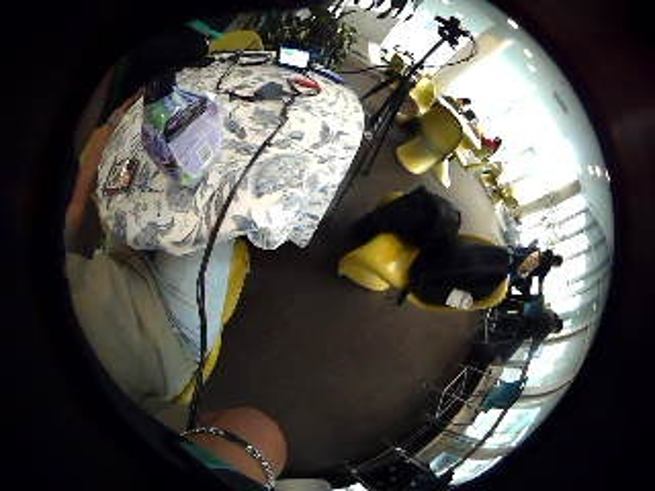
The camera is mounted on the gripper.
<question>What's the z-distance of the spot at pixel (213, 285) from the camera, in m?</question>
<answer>0.320</answer>
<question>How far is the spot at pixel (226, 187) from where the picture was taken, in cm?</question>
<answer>21.2</answer>
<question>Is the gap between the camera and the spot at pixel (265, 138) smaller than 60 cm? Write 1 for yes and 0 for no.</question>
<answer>1</answer>
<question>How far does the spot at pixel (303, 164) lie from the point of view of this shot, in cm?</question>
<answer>26.7</answer>
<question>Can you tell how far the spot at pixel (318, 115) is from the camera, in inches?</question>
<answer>12.1</answer>
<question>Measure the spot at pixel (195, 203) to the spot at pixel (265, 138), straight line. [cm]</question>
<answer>17.7</answer>
